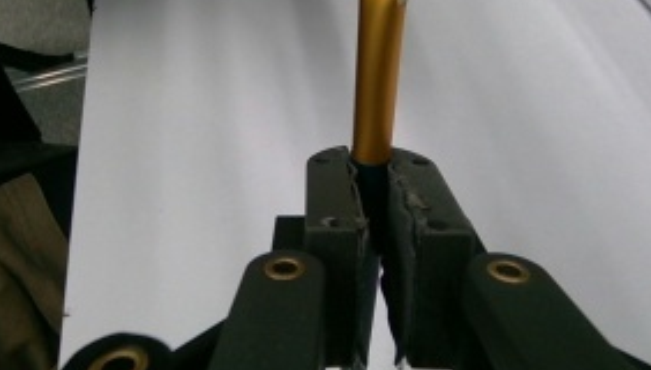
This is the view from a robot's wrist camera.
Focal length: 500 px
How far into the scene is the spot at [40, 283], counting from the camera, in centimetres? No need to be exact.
31 cm
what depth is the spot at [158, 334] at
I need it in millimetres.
204 mm
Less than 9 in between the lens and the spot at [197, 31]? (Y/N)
N
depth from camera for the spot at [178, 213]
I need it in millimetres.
230 mm
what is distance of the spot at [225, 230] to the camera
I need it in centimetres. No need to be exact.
22 cm
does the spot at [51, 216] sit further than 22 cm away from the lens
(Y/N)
Y
